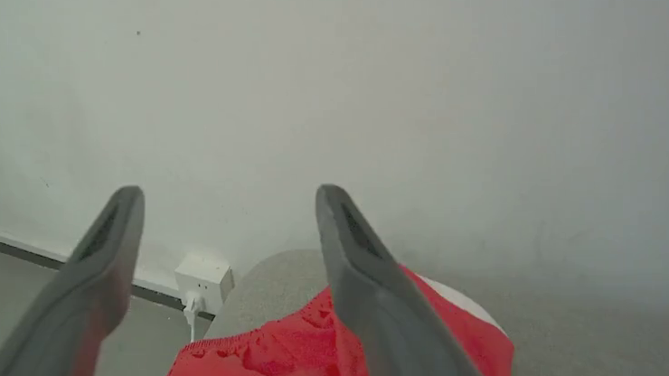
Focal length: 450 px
1. Taking 160 centimeters as the threshold, is the wall socket at (202, 272) beyond it from the camera?
No.
2. What's the depth to pixel (36, 351)? Round it. Use a full sentence.
Pixel (36, 351) is at a depth of 6 centimeters.
3. Guess how far pixel (558, 211) is from the lens. Round it. Use a full sentence.
From the viewpoint of this photo, pixel (558, 211) is 56 centimeters away.
4. Give me the range from the camera to pixel (34, 140). Round it. Use a full sentence.
The picture puts pixel (34, 140) at a depth of 72 centimeters.
5. What's the distance to pixel (54, 87) from the camera position? Round it. Use a full sentence.
Looking through the camera, pixel (54, 87) is about 63 centimeters away.
6. How far away does pixel (479, 144) sit from the point where this was shot? Round it. Use a full sentence.
Pixel (479, 144) sits 53 centimeters from the camera.
7. For this image, is pixel (502, 81) less than 100 centimeters away from the camera?
Yes.
